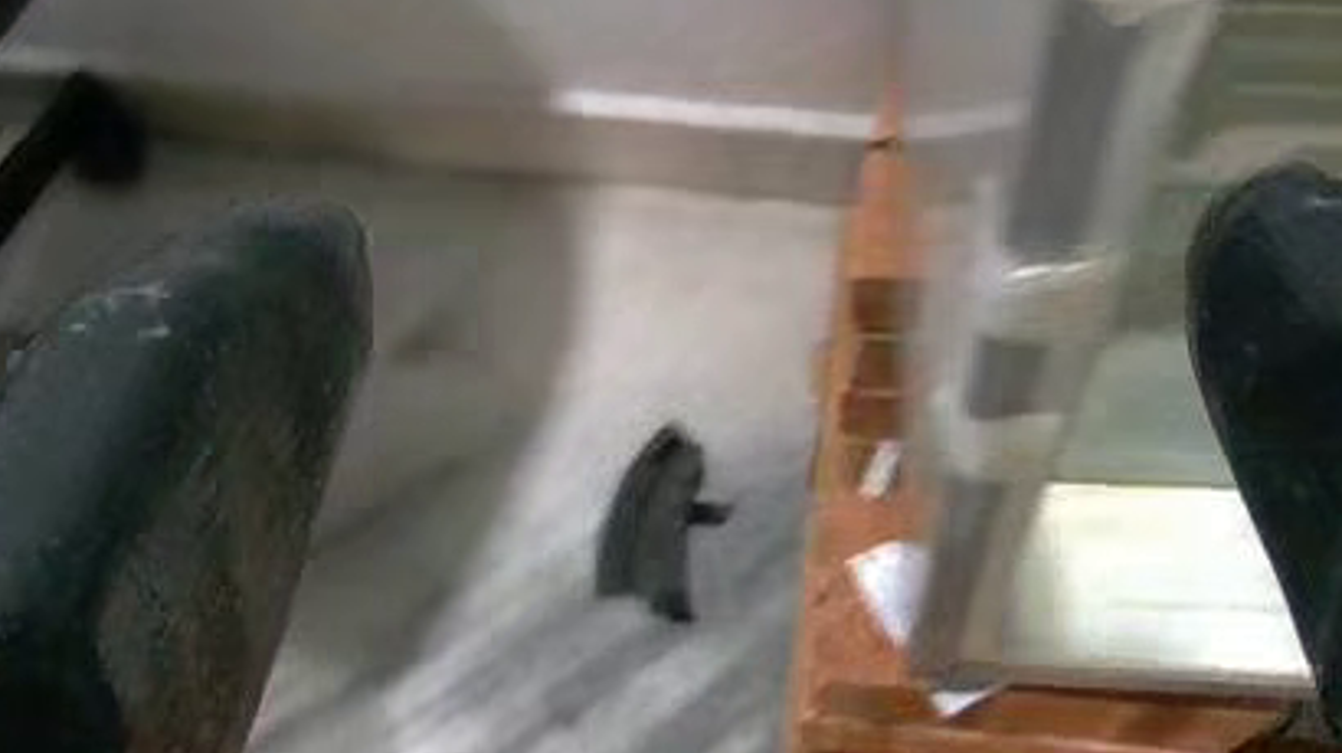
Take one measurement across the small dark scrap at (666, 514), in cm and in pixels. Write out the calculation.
Real span ≈ 11.4 cm
Edges: (637, 600), (693, 435)
Span in the image = √((693 - 637)² + (600 - 435)²) = 174 px
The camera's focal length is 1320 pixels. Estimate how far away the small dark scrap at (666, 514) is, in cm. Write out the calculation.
Distance = focal length × real span / span in the image = 1320 × 11.4 / 174 = 86.5 cm
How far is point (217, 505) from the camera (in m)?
0.071
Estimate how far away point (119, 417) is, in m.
0.064
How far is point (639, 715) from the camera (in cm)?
80.9
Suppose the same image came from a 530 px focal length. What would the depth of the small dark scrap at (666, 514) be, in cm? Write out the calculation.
Distance = focal length × real span / span in the image = 530 × 11.4 / 174 = 34.7 cm
